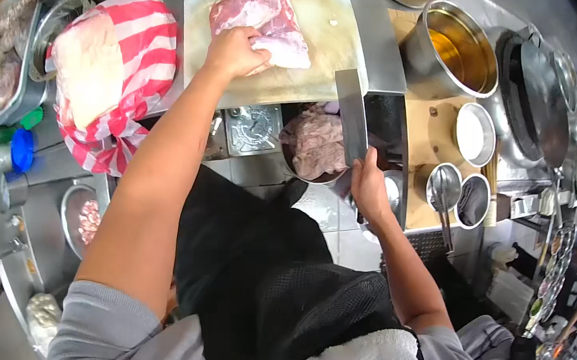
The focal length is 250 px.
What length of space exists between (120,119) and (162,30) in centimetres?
23.4

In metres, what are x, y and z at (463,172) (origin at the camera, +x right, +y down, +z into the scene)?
(0.541, -0.034, 0.611)

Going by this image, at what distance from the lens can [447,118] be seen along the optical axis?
0.593m

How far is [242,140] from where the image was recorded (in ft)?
3.316

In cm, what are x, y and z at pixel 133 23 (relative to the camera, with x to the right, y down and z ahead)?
(-30.5, -34.2, 36.0)

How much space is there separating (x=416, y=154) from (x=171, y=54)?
664 millimetres

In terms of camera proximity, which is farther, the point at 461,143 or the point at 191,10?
the point at 461,143

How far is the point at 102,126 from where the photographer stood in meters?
0.443

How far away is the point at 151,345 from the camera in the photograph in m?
0.146

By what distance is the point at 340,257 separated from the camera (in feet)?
4.821

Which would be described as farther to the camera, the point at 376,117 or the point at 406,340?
the point at 376,117

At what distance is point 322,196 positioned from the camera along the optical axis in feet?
4.670

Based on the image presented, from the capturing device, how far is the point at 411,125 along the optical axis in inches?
23.67

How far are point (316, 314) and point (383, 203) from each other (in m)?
0.296

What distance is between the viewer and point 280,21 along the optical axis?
426 mm

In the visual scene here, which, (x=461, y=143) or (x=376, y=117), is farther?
(x=376, y=117)

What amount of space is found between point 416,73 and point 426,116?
0.485ft

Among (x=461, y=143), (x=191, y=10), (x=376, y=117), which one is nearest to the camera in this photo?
(x=191, y=10)

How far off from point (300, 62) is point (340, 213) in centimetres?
114.7

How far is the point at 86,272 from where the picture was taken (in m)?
0.164

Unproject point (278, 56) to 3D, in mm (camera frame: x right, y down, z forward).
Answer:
(-12, -225, 407)

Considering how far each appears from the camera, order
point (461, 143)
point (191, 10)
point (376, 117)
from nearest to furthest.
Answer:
1. point (191, 10)
2. point (461, 143)
3. point (376, 117)

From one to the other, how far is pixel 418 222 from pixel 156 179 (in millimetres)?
649
